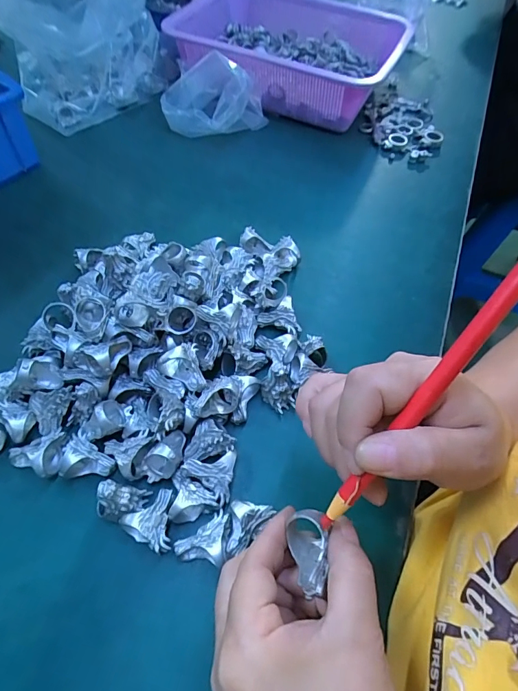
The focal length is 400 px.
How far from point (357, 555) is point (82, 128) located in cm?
58.7

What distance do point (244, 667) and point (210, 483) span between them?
12.4 centimetres

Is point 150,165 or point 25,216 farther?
point 150,165

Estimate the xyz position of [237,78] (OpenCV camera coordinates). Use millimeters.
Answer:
(-26, -326, 486)

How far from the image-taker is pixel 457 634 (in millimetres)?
177

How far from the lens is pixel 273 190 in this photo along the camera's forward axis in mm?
479

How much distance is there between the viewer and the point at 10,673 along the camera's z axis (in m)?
0.225

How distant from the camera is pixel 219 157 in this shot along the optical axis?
493mm

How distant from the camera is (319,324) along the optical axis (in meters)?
0.373

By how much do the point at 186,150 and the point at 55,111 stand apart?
0.183 m

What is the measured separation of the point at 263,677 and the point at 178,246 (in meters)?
0.316

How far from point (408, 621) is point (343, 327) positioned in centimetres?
22.6

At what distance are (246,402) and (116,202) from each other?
29.3cm

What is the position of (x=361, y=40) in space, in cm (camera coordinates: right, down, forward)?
(14.0, -41.7, 54.3)

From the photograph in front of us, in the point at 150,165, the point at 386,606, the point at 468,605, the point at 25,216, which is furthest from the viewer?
the point at 150,165

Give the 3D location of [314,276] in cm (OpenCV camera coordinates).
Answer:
(5.7, -7.1, 40.6)

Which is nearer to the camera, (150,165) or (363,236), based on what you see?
(363,236)

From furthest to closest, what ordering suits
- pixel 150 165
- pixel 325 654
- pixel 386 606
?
1. pixel 150 165
2. pixel 386 606
3. pixel 325 654

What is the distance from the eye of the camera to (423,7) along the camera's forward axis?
0.528m

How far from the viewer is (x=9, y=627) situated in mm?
236

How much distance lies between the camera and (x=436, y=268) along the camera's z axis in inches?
16.15

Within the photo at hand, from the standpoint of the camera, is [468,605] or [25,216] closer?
[468,605]

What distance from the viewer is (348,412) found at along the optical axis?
0.173 meters
